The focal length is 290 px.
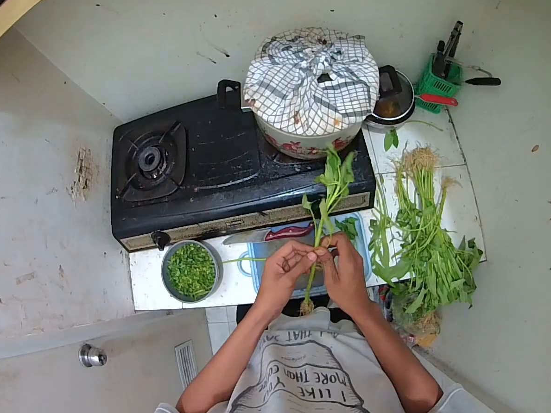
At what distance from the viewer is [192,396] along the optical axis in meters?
0.376

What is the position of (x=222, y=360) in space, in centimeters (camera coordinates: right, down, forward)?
(-8.8, 24.6, 40.6)

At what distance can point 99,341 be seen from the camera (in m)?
0.665

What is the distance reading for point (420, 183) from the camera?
2.345ft

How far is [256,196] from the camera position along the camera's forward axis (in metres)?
0.666

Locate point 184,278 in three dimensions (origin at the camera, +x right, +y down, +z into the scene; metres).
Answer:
(-0.242, 0.188, 0.709)

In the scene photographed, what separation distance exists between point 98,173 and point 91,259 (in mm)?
246

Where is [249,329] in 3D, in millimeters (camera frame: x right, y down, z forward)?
(-44, 194, 422)

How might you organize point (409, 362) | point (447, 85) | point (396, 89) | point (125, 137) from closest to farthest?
point (409, 362), point (396, 89), point (447, 85), point (125, 137)

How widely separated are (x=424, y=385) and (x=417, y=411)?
48 mm

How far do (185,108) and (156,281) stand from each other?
50.8 centimetres

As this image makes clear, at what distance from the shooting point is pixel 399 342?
402 mm

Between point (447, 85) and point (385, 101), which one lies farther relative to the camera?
point (385, 101)

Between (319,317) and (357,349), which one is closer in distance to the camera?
(357,349)

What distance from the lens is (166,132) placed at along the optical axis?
69.9 cm

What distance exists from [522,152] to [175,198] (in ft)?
2.858

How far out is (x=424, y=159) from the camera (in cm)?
71.6

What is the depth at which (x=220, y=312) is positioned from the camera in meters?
1.554

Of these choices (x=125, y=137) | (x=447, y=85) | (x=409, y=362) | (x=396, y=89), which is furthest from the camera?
(x=125, y=137)

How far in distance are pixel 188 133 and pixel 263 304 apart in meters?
0.507

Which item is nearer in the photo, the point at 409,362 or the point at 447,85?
the point at 409,362

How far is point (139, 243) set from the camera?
28.45 inches

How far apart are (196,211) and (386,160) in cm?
53.8
